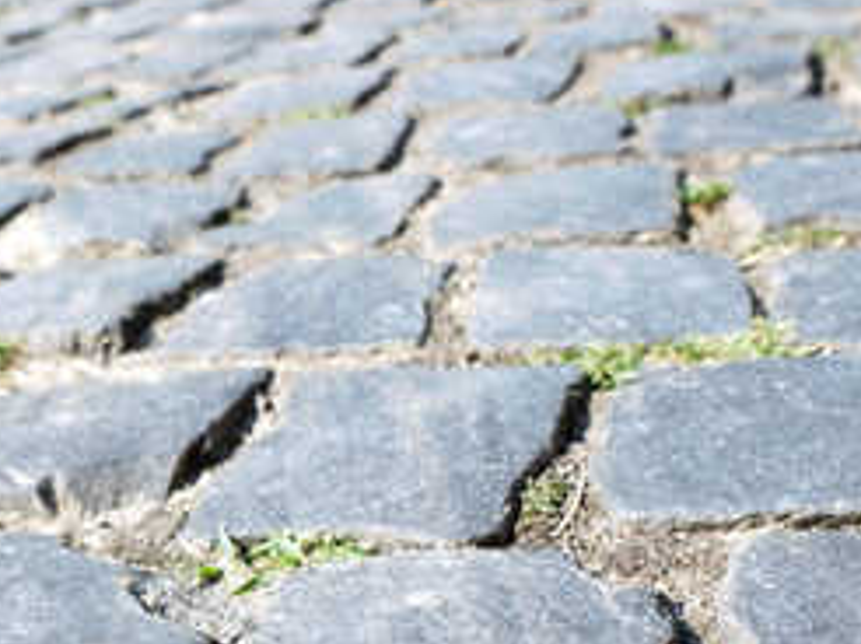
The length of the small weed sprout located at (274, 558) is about 0.042m.
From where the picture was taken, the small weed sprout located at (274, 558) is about 0.404m away.
